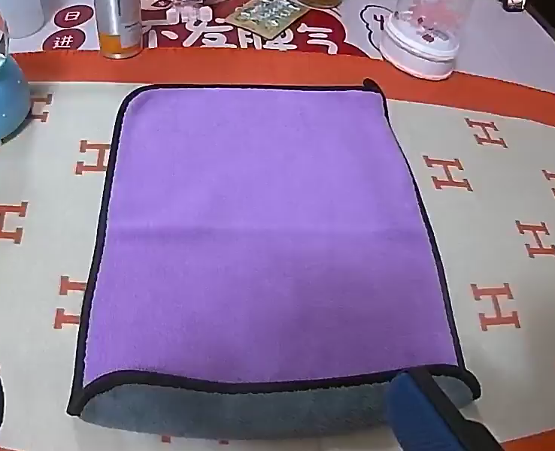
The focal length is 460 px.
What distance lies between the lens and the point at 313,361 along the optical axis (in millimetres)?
323

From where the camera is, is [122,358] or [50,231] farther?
[50,231]

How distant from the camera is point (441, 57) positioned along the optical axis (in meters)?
0.528

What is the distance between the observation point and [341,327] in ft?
1.123

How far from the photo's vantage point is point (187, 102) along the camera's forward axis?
1.481ft

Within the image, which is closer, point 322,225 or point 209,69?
point 322,225

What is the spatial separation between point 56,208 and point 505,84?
1.969 feet

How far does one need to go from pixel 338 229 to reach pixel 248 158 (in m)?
0.104

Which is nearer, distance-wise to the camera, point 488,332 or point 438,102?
point 488,332

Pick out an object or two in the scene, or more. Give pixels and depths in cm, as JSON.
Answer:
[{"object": "dome ornament", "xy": [427, 16], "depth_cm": 50.4}, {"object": "purple towel", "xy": [260, 243], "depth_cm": 37.2}, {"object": "orange-and-beige tablecloth", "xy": [531, 257], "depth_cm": 41.9}]

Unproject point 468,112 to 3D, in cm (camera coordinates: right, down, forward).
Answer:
(24.2, -13.8, 53.1)

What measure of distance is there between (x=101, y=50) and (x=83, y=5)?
5.85 inches

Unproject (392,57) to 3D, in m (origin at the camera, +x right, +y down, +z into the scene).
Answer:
(0.153, -0.211, 0.553)

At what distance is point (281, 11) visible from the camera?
588mm

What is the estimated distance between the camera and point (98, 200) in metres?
0.377

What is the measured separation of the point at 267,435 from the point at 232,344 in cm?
7.0

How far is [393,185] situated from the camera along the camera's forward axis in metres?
0.430

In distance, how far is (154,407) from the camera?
0.270 m
